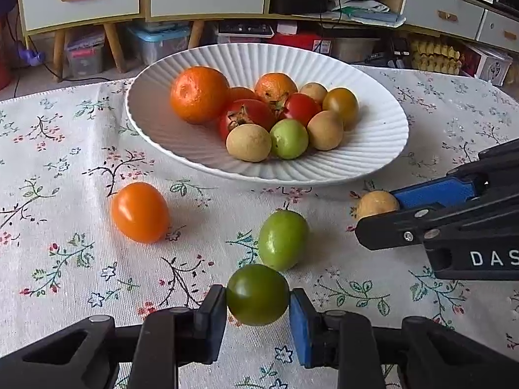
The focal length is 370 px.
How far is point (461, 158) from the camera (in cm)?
30.2
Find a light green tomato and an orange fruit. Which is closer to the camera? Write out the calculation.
Light green tomato: at (285, 230), depth ~ 18.9 cm
Orange fruit: at (200, 90), depth ~ 23.2 cm
Compare the depths: 18.9 < 23.2
Closer: light green tomato
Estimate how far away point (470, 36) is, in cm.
128.1
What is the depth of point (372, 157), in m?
0.22
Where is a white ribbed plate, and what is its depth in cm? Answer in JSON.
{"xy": [379, 136], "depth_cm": 24.6}
